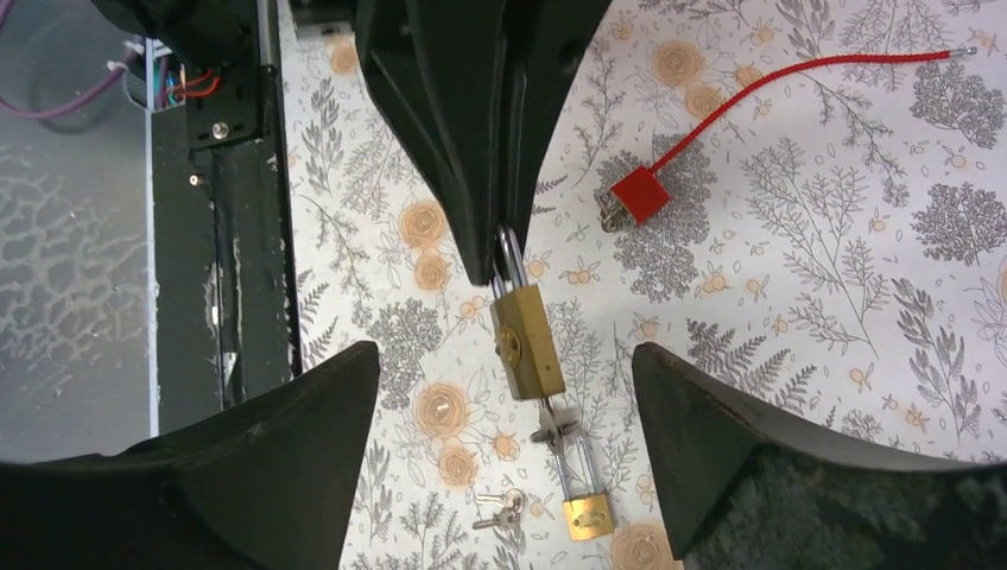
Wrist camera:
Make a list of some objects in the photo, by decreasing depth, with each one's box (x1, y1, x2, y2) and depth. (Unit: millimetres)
red cable seal: [610, 48, 977, 224], 372 mm
small silver key: [475, 489, 525, 513], 364 mm
small silver key: [473, 507, 518, 530], 362 mm

